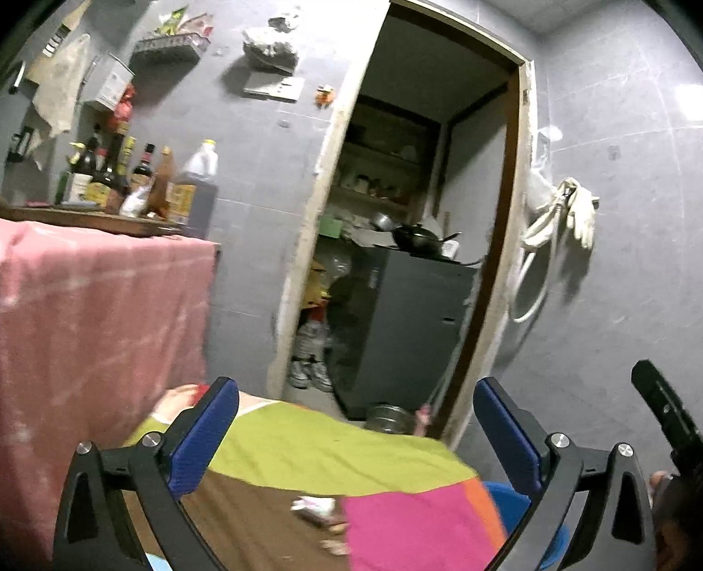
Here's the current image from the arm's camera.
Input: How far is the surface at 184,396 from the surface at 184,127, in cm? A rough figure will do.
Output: Looks like 74 centimetres.
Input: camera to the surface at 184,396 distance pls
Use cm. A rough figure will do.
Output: I'd say 36 centimetres.
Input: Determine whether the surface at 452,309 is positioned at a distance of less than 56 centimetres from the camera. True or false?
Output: false
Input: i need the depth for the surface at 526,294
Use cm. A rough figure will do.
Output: Depth: 89 centimetres.
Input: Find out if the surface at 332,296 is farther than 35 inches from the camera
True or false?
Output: true
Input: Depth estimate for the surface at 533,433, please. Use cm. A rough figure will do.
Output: Roughly 7 centimetres.
